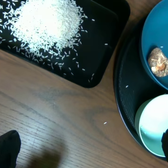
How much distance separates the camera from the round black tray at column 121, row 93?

Roughly 318 mm from the viewpoint.

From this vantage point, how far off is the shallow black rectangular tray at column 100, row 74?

308 mm or so.

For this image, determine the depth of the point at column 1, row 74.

Close to 299 mm.

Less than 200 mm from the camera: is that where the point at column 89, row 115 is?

no

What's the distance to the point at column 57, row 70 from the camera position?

Approximately 307 mm.

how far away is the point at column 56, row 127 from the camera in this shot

It's about 309 mm away.

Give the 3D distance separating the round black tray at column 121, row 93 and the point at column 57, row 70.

About 141 mm, straight-line.

